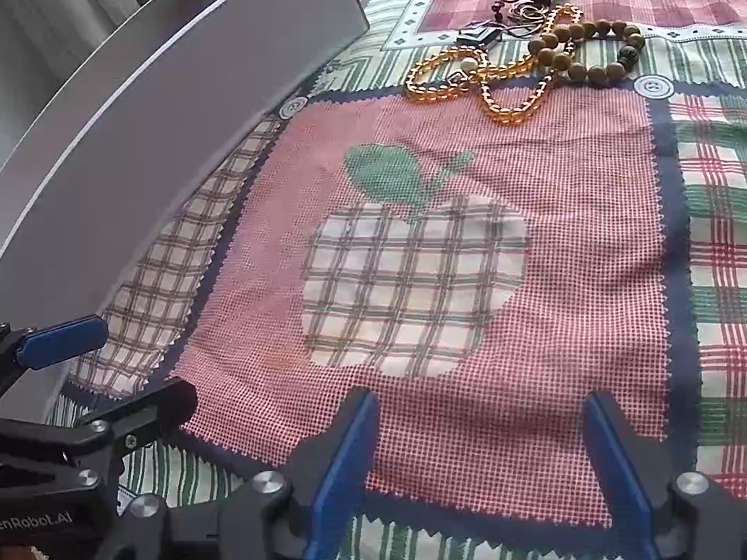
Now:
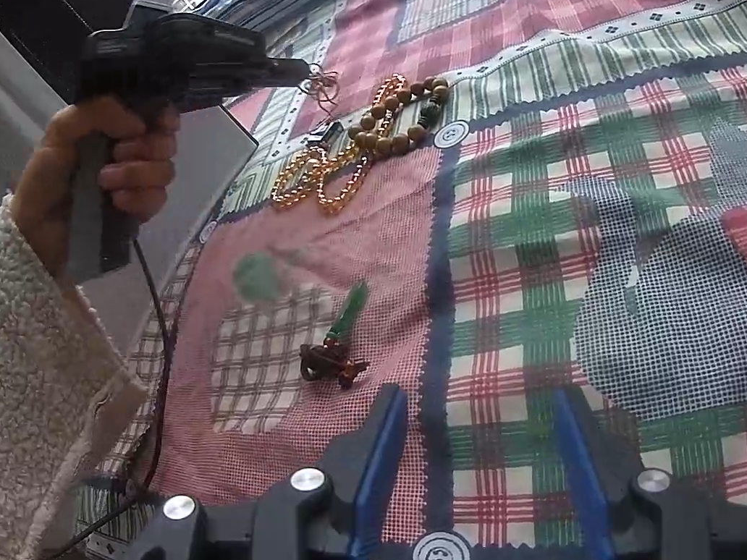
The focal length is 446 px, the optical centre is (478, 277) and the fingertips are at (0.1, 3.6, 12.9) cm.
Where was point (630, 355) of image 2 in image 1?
out of view
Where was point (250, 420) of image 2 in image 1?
[395, 357]
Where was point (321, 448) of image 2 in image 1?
[528, 408]
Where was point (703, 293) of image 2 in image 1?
out of view
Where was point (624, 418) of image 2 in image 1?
out of view
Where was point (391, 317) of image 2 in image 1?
[617, 263]
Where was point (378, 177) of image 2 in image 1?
[569, 103]
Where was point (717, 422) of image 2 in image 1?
out of view
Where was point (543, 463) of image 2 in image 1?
out of view
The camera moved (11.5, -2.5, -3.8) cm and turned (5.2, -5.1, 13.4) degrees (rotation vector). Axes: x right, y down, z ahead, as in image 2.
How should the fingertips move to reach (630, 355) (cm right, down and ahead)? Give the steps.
Same point in image 1: out of view, so can't triangulate
Estimated depth: about 15.7 cm
Right of the camera: about 5.6 cm
Down from the camera: about 2.9 cm
Offset = (right, down, depth) - fingertips = (5.6, 2.9, 15.7) - (0.1, 3.6, 12.9) = (5.5, -0.7, 2.8) cm
Between the fingers? no
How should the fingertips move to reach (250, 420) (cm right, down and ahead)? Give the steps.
Same point in image 1: (395, 357)
Lens distortion: too large to triangulate
Estimated depth: about 20.9 cm
Right of the camera: about -12.3 cm
Down from the camera: about 7.7 cm
Offset = (right, down, depth) - fingertips = (-12.3, 7.7, 20.9) - (0.1, 3.6, 12.9) = (-12.4, 4.1, 8.0) cm
Between the fingers? no
